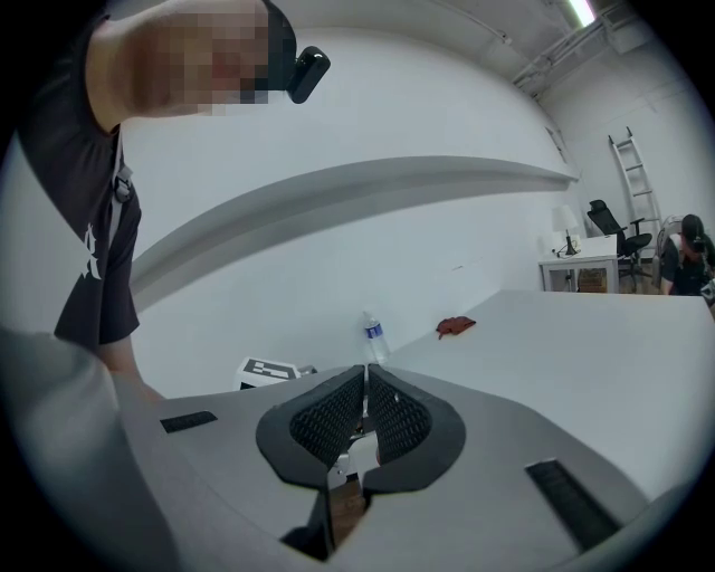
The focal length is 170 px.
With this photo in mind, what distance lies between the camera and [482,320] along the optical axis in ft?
2.136

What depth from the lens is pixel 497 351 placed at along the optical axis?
1.461 ft

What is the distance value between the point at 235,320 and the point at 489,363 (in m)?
0.892

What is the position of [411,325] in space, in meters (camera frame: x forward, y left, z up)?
(0.711, -0.231, -0.184)

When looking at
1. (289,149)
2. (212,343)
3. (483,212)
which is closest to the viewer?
(289,149)

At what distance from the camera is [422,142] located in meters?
0.526

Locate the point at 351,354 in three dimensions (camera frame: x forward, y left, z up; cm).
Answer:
(65.6, 3.1, -28.9)

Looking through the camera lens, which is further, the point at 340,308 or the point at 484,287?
the point at 484,287

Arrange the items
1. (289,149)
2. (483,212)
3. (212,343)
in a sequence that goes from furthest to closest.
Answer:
(483,212) > (212,343) > (289,149)

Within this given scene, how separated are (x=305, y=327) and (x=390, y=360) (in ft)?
1.195

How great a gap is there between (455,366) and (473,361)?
6.2 cm

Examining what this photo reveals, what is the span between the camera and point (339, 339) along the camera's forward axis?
642mm

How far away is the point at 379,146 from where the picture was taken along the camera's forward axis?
49.1cm

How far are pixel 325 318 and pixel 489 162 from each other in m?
1.133

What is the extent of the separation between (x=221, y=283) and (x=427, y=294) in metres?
0.838

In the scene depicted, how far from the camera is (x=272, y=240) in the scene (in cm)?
56.3

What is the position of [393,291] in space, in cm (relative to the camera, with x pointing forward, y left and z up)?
(68.2, -14.3, -3.0)

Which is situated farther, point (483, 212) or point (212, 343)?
point (483, 212)

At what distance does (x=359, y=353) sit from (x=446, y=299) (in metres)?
0.468

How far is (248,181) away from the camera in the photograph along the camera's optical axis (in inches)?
15.96

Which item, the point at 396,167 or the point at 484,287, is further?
the point at 484,287

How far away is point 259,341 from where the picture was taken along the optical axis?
0.575 metres

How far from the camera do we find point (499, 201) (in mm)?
803
